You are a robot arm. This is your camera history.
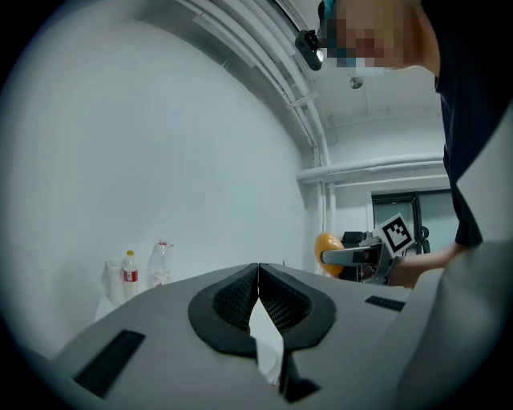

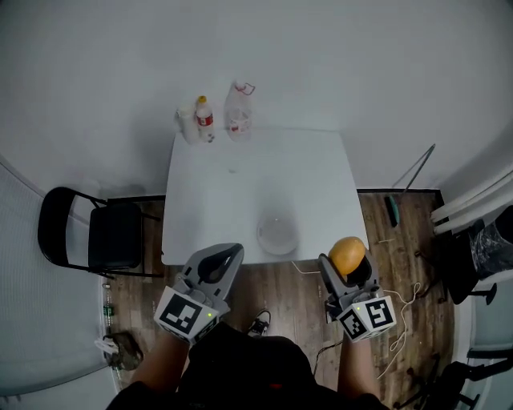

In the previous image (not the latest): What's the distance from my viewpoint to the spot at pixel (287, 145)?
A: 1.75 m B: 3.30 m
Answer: A
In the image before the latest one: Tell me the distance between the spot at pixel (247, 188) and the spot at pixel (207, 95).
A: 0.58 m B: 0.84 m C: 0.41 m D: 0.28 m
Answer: B
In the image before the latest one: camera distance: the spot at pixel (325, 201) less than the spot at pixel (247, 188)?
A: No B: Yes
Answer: A
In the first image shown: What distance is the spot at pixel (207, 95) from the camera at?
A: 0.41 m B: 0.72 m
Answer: B
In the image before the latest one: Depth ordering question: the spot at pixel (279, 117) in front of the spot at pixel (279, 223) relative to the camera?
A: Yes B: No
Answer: B
